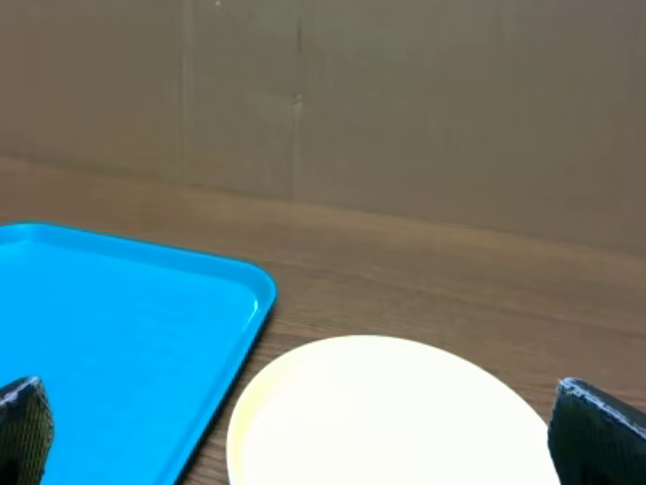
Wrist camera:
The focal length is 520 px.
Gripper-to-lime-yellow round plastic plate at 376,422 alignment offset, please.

right: 4.8 cm and down: 18.3 cm

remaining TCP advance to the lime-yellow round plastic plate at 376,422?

17.1 cm

